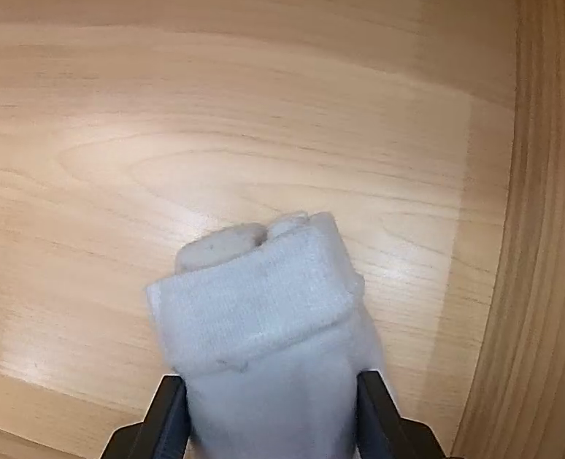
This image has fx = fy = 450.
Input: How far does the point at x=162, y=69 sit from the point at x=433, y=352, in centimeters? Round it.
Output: approximately 12cm
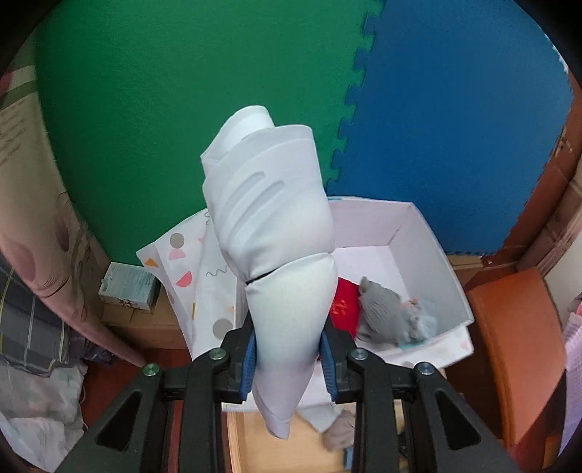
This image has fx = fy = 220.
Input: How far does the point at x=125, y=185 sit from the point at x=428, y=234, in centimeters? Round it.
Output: approximately 58cm
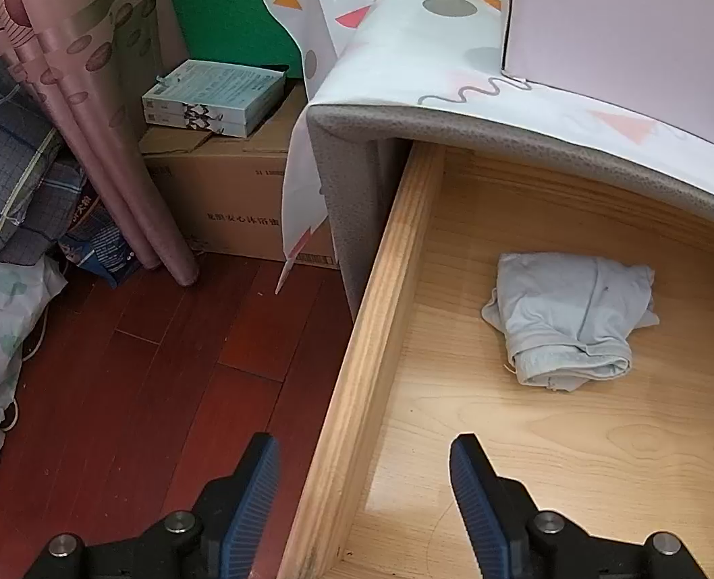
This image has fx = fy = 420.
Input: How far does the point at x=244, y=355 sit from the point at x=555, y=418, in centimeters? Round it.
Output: approximately 42cm
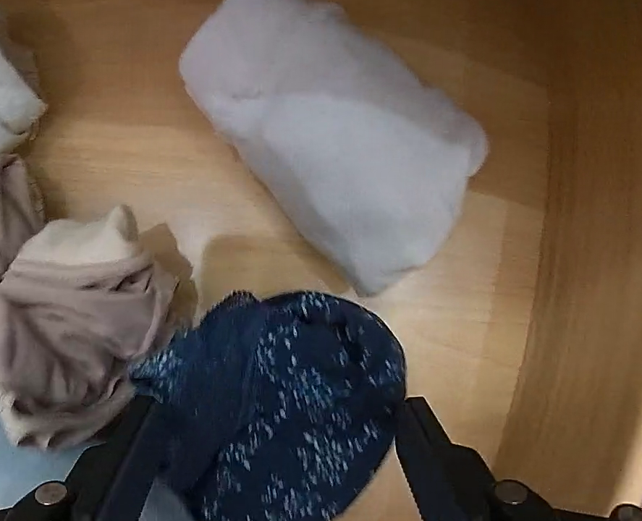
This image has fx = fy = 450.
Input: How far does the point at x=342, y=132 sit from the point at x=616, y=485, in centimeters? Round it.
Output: approximately 14cm
